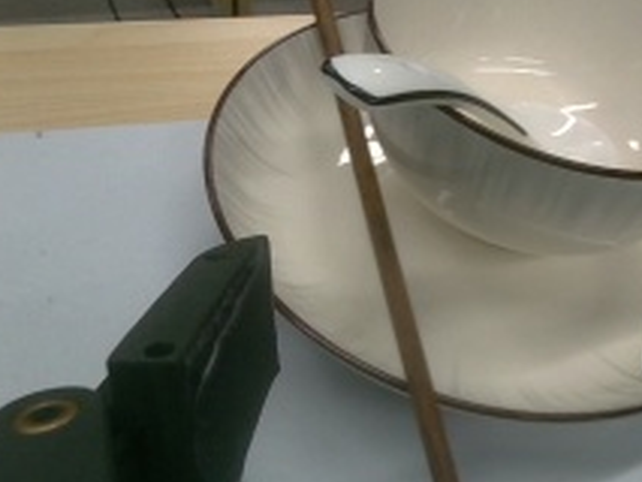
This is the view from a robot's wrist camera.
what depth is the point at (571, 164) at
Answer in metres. 0.145 meters
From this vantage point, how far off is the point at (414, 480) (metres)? 0.168 meters
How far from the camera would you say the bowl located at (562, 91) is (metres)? 0.218 meters
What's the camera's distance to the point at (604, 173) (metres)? 0.145 meters
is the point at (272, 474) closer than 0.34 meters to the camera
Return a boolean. true
